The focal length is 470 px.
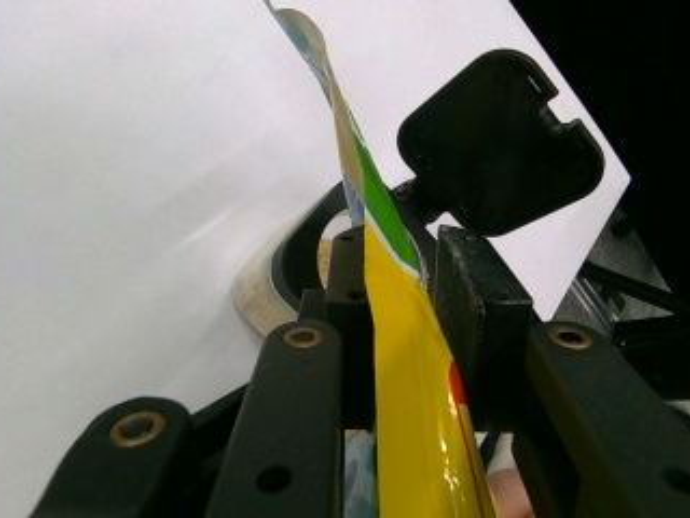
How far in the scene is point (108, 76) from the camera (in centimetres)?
25.7

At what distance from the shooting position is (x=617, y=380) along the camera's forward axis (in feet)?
0.211

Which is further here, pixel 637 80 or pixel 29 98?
pixel 637 80

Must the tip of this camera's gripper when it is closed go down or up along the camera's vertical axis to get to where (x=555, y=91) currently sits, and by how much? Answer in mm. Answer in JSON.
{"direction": "up", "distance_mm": 66}

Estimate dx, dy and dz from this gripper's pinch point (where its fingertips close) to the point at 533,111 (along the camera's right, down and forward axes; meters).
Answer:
(0.061, -0.060, 0.070)

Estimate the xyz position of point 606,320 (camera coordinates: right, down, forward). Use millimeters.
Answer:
(804, 189, 1402)

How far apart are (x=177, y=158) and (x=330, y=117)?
10.9 centimetres

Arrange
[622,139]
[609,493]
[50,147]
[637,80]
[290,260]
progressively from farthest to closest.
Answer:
[622,139] → [637,80] → [50,147] → [290,260] → [609,493]

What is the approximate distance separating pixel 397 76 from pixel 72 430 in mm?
309

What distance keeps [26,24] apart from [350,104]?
18.9 cm

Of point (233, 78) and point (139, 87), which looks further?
point (233, 78)

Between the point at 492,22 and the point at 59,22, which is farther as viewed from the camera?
the point at 492,22

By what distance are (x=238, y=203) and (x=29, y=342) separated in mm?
123

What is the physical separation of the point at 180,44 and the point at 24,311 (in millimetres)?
172

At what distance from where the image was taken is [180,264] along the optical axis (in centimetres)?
25.4

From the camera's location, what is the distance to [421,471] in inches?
2.50

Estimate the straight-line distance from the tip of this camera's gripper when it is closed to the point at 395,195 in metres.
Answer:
0.128

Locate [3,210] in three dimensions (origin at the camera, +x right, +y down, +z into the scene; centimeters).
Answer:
(-15.9, -2.3, 22.1)

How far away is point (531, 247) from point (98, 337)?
1.057ft

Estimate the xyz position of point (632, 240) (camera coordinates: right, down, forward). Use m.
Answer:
(1.005, -0.064, 1.591)

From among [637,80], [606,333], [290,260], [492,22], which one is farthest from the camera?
[606,333]

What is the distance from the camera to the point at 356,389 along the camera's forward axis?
8.4 cm

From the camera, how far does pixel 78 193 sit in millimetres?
238

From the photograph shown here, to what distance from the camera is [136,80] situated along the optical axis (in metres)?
0.264

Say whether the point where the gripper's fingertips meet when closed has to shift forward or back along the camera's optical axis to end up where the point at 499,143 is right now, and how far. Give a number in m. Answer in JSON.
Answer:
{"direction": "forward", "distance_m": 0.084}

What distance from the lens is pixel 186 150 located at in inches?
10.58

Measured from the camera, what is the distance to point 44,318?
0.219 meters
